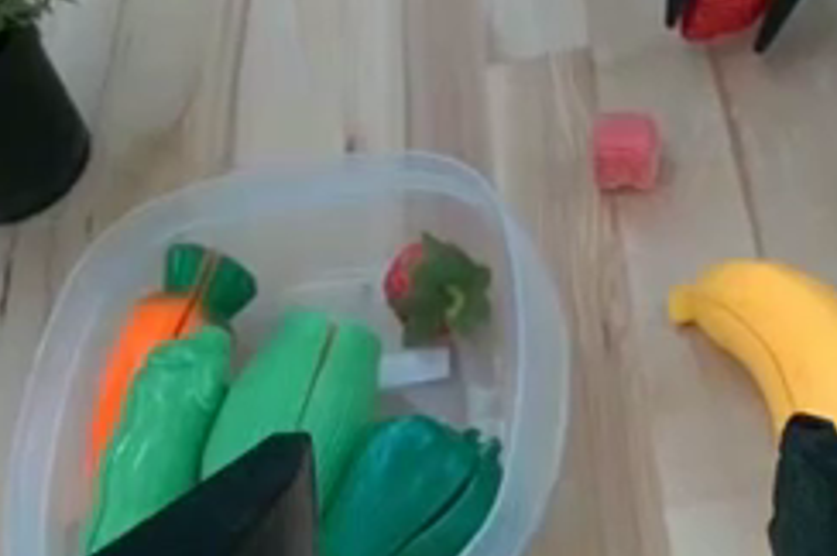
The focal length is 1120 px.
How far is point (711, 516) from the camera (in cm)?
32.6
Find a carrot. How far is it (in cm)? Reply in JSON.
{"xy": [142, 334], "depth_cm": 36.7}
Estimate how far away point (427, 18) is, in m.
0.489
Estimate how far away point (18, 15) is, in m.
0.387
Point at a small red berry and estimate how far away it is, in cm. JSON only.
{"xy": [437, 286], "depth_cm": 35.9}
